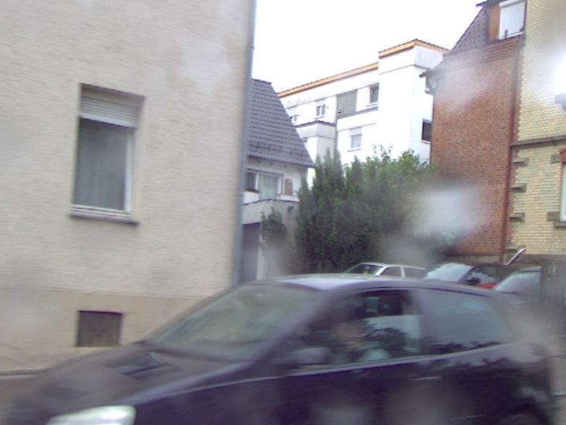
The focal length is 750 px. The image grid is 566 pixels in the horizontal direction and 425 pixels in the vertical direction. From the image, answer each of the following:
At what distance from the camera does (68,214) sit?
8.78m

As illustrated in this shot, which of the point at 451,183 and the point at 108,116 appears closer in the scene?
the point at 108,116

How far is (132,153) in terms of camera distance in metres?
9.44

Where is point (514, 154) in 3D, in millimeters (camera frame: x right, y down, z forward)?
(6423, -1508, 21435)

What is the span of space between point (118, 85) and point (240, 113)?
170cm

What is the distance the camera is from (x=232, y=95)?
399 inches

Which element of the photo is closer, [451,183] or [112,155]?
[112,155]

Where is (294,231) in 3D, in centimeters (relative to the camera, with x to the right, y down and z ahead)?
(31, 53, 2168)

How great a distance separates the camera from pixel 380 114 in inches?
1697

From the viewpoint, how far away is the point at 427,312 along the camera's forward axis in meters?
6.30

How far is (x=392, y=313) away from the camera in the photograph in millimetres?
5225

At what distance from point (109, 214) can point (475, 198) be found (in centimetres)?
1542

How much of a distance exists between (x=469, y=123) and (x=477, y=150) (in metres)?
0.93

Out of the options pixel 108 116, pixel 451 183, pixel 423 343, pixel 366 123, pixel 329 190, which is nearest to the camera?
pixel 423 343

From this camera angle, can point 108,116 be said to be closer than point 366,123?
Yes

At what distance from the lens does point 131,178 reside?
9.42 m

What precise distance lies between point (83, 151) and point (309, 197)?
1266cm

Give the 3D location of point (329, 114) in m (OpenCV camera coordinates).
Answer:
(2.92, -6.03, 49.42)

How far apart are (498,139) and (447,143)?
187 centimetres

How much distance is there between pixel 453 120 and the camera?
23473 millimetres

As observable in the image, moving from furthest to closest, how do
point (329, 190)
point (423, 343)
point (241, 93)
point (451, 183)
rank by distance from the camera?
1. point (451, 183)
2. point (329, 190)
3. point (241, 93)
4. point (423, 343)

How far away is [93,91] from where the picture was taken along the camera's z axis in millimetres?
9188

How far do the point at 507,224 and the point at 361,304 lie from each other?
57.2ft
